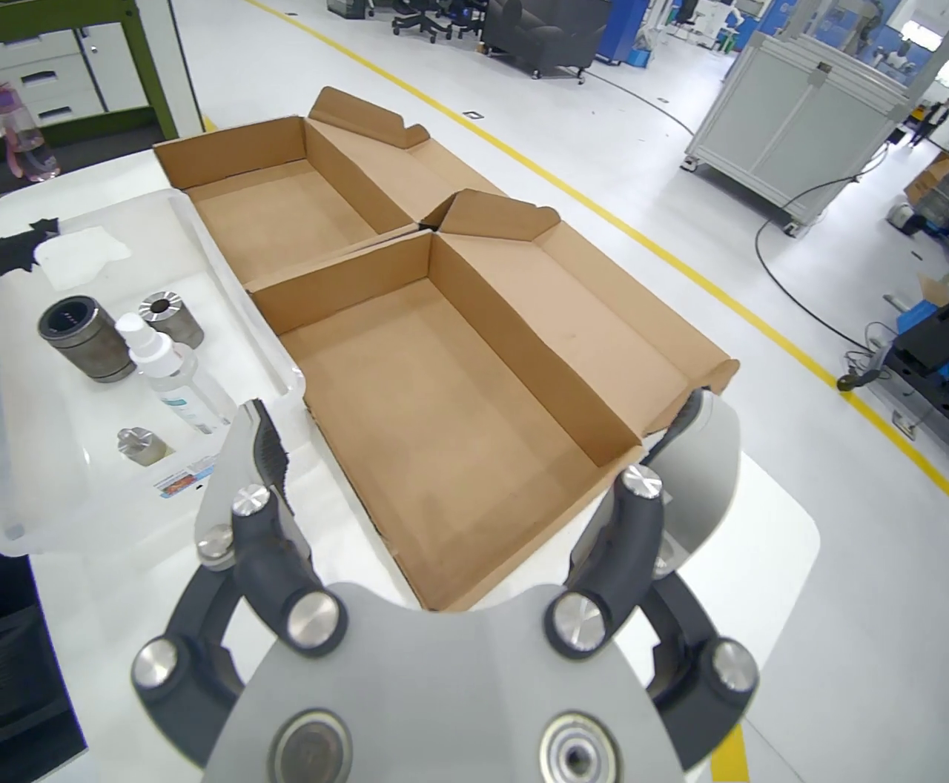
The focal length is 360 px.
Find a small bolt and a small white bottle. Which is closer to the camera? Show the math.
Small bolt: pixel (252, 498), depth ~ 8.2 cm
Small white bottle: pixel (169, 365), depth ~ 23.9 cm
Compare the depths: 8.2 < 23.9
Closer: small bolt
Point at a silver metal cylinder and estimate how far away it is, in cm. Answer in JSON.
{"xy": [163, 311], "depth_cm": 34.0}
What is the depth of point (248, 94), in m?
1.982
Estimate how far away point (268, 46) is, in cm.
249.0
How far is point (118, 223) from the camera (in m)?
0.334
